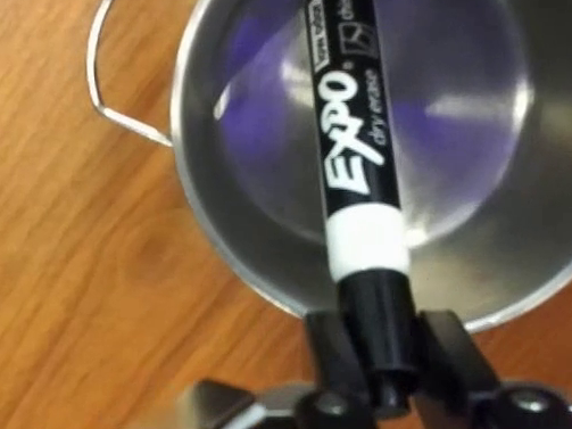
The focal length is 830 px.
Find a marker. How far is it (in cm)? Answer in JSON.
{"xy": [366, 241], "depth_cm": 16.5}
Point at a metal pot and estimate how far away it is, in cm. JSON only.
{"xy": [517, 51], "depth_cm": 20.7}
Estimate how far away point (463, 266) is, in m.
0.21
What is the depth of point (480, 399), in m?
0.13
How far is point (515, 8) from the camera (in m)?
0.20
